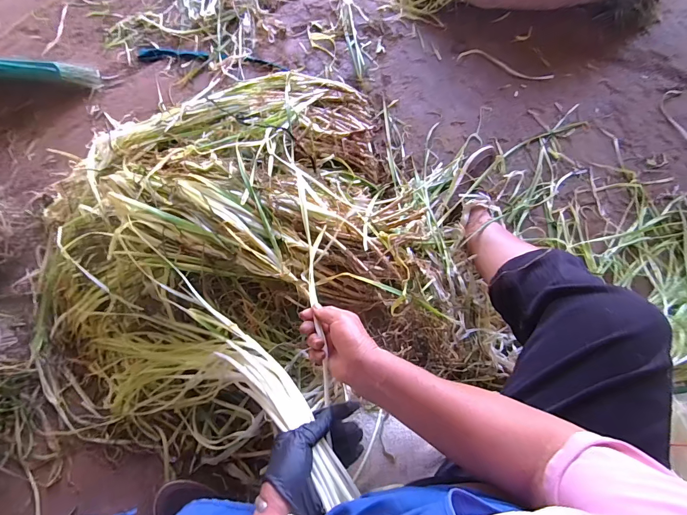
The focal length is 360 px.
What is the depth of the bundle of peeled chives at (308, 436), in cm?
48.4
